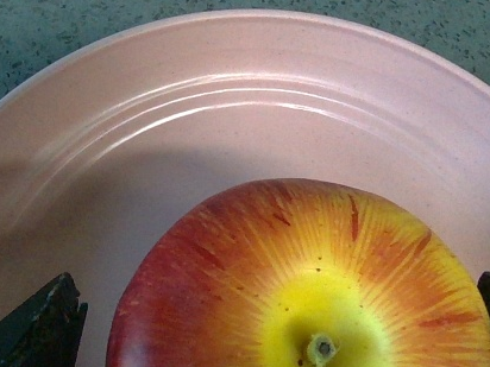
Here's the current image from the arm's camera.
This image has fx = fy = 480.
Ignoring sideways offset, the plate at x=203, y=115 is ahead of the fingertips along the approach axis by 61 mm.
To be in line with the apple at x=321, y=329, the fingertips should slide 6 mm to the right.
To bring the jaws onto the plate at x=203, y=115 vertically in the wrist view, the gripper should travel 13 mm up.
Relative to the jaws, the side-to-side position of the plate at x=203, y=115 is 15 mm to the left.
